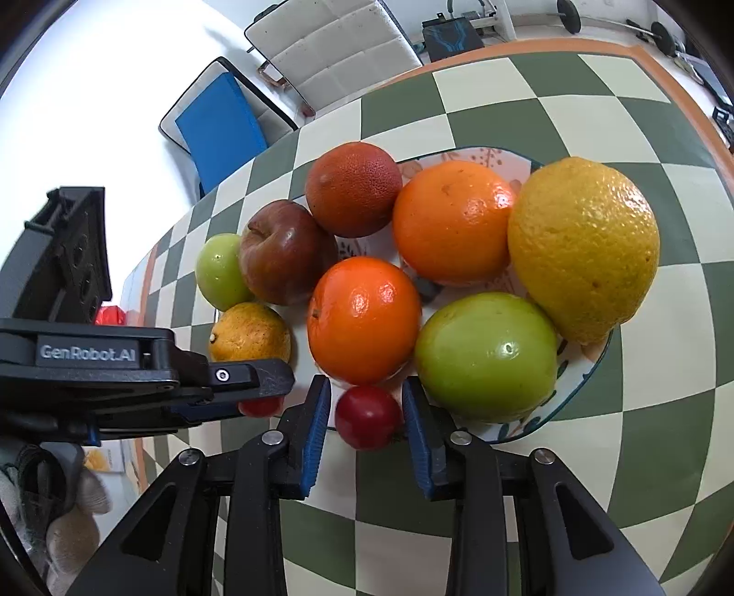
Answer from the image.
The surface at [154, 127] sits 68.8 cm from the camera.
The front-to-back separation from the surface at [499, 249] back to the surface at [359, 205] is 2.7 cm.
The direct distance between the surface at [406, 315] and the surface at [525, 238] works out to 5.7 cm.
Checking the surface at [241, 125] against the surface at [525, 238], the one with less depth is the surface at [525, 238].
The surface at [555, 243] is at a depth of 6.9 cm.
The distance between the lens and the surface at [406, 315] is 11.7 cm.
